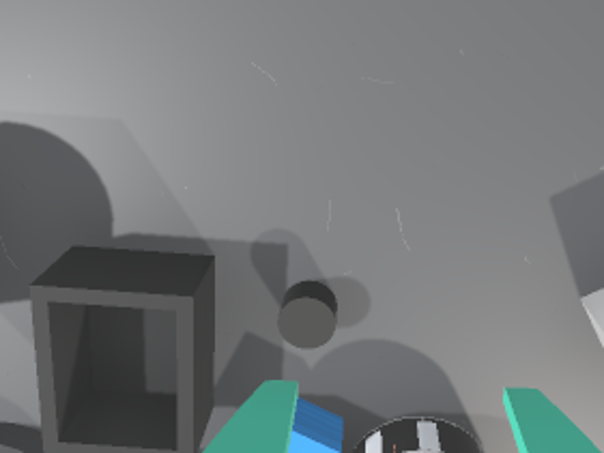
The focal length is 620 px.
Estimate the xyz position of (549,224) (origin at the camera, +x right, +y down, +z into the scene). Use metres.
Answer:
(0.128, -0.001, 0.312)

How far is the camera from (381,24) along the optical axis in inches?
11.12

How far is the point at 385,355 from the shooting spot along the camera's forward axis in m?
0.35

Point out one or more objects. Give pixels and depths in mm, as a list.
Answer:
- tray [125,353]: 361 mm
- cap [308,314]: 323 mm

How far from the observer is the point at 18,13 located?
298 millimetres

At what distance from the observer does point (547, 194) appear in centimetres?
30.6

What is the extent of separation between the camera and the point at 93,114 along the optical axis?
31.3 cm

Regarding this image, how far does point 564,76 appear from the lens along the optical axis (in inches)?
11.14

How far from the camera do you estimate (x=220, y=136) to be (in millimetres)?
311

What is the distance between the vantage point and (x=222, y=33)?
29.2 cm

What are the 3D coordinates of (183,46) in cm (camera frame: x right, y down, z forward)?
(-5.6, -8.7, 29.6)
